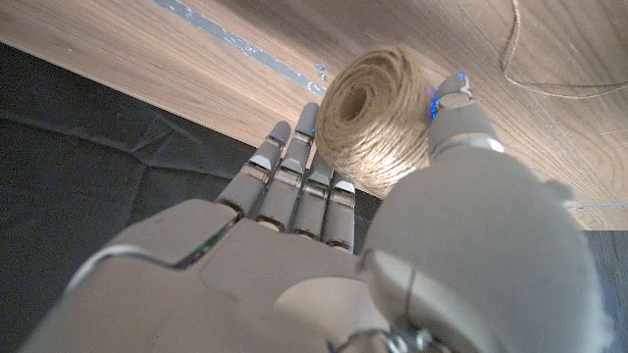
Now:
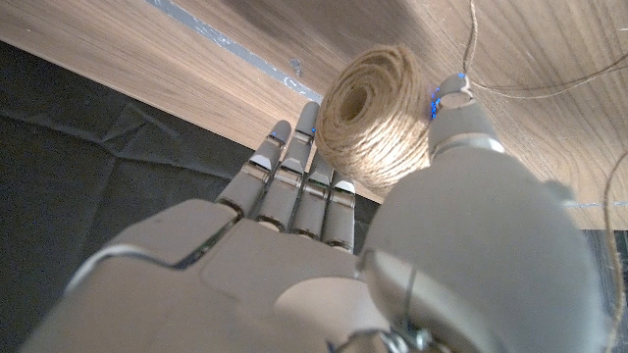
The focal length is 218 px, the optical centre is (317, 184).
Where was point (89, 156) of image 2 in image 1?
[122, 165]
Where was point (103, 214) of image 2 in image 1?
[134, 220]
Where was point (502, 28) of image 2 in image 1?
[543, 21]
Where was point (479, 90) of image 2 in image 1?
[513, 86]
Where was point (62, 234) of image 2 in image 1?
[98, 240]
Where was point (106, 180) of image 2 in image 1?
[137, 188]
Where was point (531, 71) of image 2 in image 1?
[573, 63]
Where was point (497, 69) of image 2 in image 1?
[534, 63]
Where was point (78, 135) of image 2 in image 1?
[112, 146]
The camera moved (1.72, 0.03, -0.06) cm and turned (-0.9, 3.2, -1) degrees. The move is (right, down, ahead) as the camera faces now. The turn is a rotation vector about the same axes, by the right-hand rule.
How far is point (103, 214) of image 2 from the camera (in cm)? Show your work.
In image 1: (134, 220)
Lens distortion: small
Corrected for the turn = (134, 220) rotated by (0.9, -3.2, 1) degrees = (112, 215)
Parallax in x = 112 − 103 = 9 px, too small to triangulate
Estimated depth ≈ 37.4 cm
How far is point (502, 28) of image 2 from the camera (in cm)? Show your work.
In image 1: (543, 21)
Lens distortion: small, but non-square pixels can throw off triangulation
Estimated depth ≈ 18.2 cm
